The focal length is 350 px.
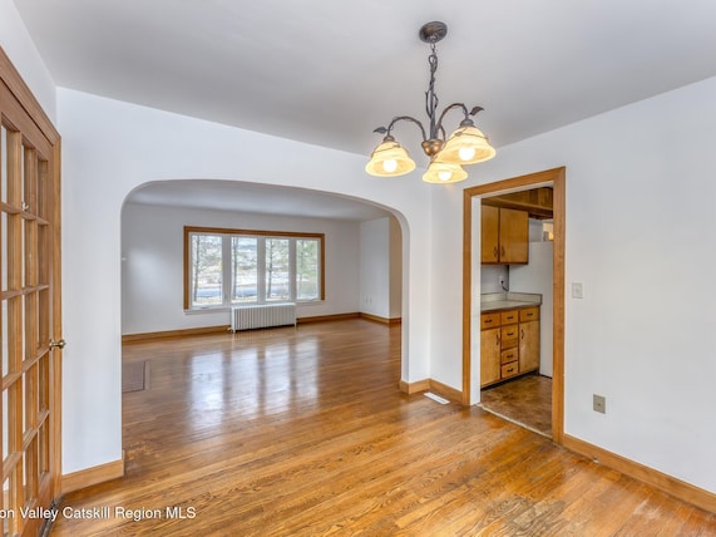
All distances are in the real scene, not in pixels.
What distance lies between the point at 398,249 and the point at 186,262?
4256 mm

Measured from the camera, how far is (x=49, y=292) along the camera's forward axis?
1924 mm

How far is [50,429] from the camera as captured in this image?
1.95 meters

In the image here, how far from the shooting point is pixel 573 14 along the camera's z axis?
4.65 feet

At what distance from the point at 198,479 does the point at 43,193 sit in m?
1.89

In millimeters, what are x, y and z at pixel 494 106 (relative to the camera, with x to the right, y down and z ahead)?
(895, -1059, 2260)

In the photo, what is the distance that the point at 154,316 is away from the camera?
20.4 feet

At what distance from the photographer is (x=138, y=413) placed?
125 inches

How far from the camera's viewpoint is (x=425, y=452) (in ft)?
8.30

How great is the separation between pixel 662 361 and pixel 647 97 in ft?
5.38

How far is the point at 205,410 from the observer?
128 inches

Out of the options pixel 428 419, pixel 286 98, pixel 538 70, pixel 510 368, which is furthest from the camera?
pixel 510 368

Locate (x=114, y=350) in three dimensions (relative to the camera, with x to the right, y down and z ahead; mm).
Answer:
(-1546, 524, 2236)

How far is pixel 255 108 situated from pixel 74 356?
6.25 feet

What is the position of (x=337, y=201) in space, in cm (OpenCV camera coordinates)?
(-31, -105, 549)

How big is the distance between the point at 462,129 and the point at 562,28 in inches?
26.3

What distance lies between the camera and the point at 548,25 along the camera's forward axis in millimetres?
1490

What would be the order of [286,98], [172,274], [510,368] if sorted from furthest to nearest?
[172,274] > [510,368] > [286,98]

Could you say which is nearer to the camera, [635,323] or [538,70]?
[538,70]

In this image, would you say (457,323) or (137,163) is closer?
(137,163)

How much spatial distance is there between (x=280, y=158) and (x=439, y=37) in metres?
1.64

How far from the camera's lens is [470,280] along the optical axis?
3315mm

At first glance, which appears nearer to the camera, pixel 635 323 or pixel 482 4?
pixel 482 4
